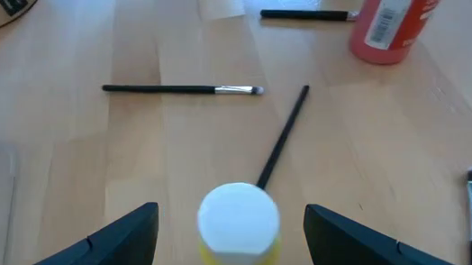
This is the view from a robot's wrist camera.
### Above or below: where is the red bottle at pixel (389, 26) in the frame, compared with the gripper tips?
above

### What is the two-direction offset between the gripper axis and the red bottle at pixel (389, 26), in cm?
13.0cm to the right and 7.9cm up

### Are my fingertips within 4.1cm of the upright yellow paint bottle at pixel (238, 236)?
yes

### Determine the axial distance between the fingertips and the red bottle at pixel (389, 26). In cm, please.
about 14.5cm

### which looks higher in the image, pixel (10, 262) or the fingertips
the fingertips

